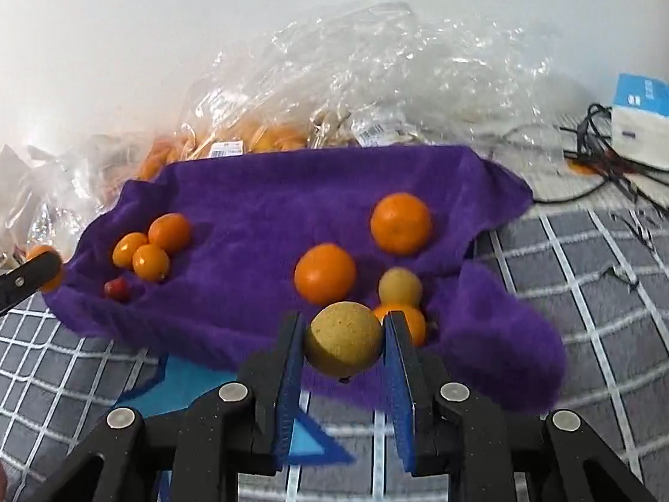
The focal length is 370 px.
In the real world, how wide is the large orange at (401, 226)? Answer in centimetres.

Approximately 4.1 cm

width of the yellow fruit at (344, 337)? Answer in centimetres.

Approximately 2.4 cm

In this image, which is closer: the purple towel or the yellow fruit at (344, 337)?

The yellow fruit

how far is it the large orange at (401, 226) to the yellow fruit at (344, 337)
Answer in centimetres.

Approximately 14.4 cm

